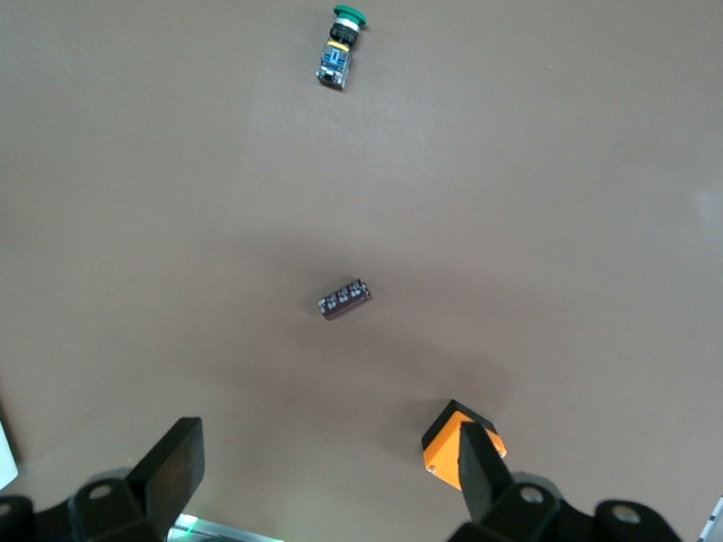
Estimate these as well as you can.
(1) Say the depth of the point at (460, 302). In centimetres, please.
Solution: 56.4cm
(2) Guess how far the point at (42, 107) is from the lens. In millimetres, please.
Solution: 531mm
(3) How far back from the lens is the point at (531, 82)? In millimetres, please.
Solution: 507mm
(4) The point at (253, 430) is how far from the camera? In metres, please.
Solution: 0.612m
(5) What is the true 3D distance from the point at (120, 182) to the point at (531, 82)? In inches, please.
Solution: 20.3in
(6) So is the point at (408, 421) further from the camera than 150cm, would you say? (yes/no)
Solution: no
